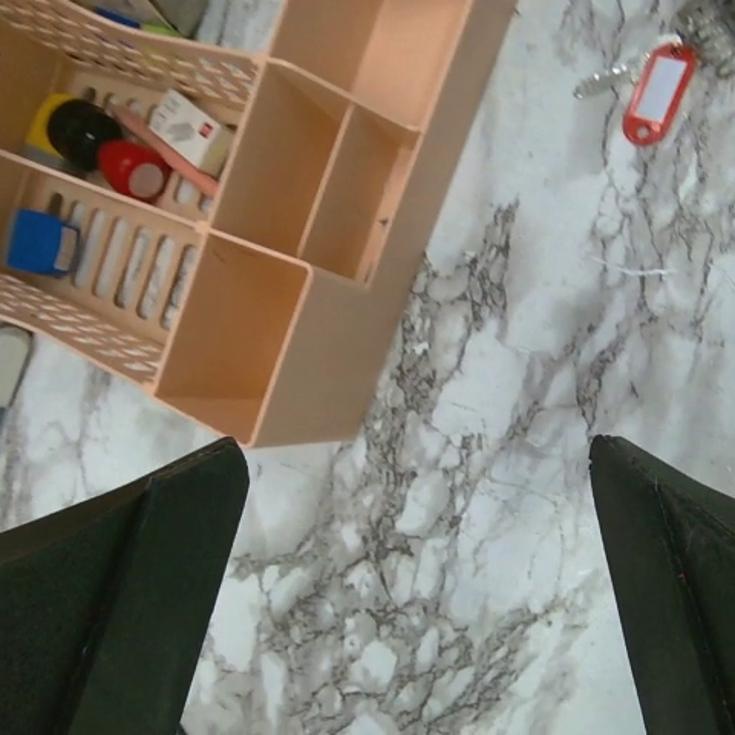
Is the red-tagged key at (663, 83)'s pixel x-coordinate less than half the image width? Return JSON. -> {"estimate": "no"}
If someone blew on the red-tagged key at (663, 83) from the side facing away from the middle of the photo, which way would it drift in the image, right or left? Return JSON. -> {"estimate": "left"}
